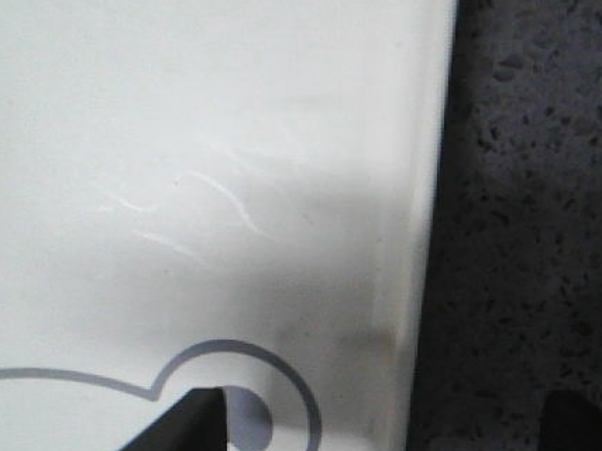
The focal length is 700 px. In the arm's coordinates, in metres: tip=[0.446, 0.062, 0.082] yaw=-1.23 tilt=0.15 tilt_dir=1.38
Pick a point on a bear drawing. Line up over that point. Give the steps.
Bear drawing: pixel (288, 416)
Where the gripper would land: (383, 436)
Error right in the picture ≈ -0.020 m
Error up in the picture ≈ -0.007 m (measured parallel to the ground, though from here the point appears above the landing spot)
Picture right, in the arm's axes = (cos(yaw), sin(yaw)) = (cos(-1.23), sin(-1.23)) = (0.334, -0.942)
Picture up, in the arm's axes = (-sin(yaw), cos(yaw)) = (0.942, 0.334)
Move = error right × picture right + error up × picture up = -0.020 × (0.334, -0.942) + (-0.007) × (0.942, 0.334) = (-0.013, 0.017) m
New position = tip + move = (0.446, 0.062) + (-0.013, 0.017) = (0.433, 0.079) m
Length of the move = √((-0.013)² + 0.017²) = 0.021 m
Already lined up (within 0.02 m)? 0.021 ≥ 0.02, so no
